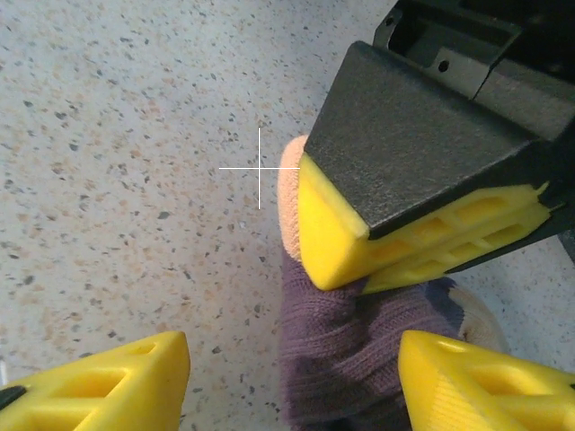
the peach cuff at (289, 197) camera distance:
5 inches
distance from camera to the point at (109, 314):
5 inches
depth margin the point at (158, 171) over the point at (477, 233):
3 inches
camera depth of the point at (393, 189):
3 inches
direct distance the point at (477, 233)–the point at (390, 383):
2 inches
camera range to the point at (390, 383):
4 inches
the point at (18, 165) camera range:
5 inches
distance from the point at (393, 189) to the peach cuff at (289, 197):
2 inches
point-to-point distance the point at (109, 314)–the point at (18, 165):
3 inches
